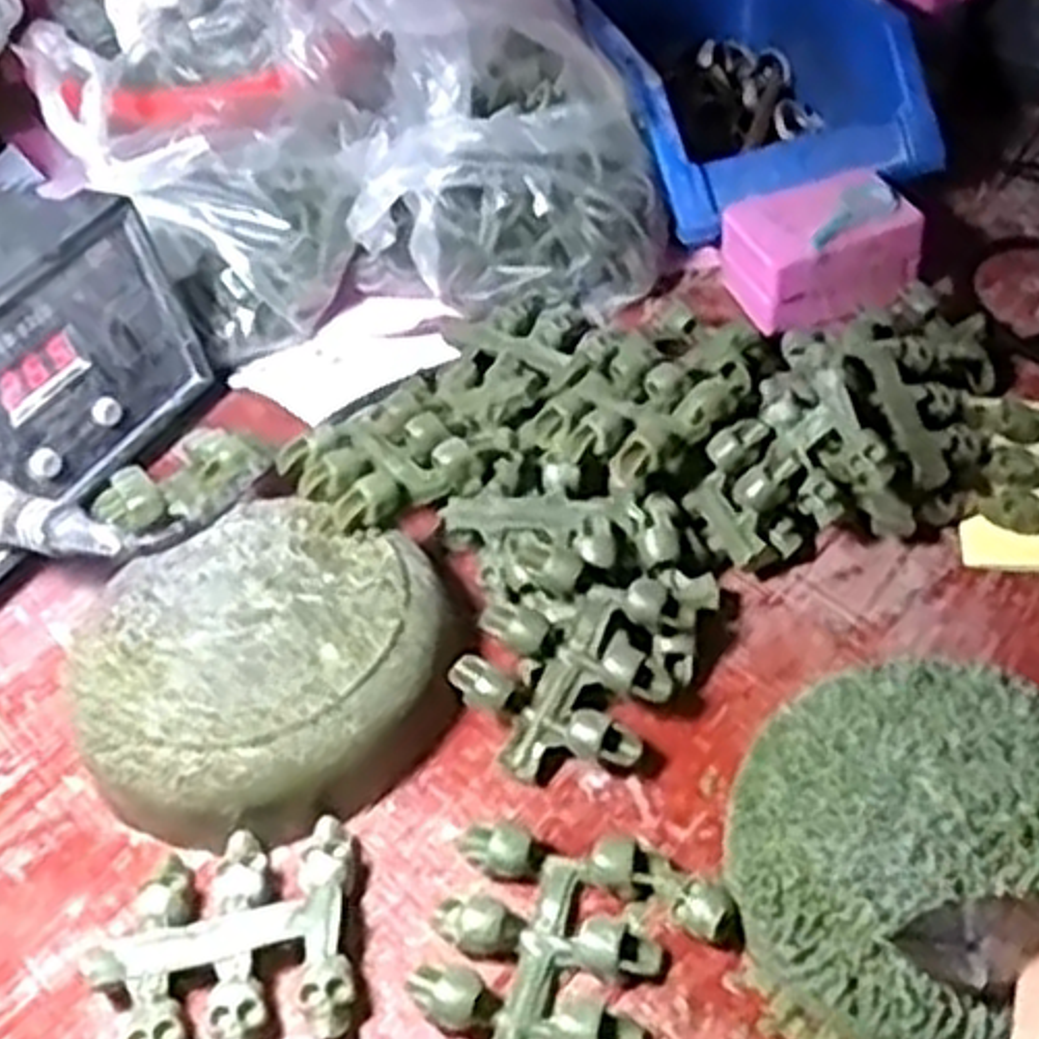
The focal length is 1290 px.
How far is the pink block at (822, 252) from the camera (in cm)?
51.0
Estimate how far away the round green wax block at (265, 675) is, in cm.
37.2
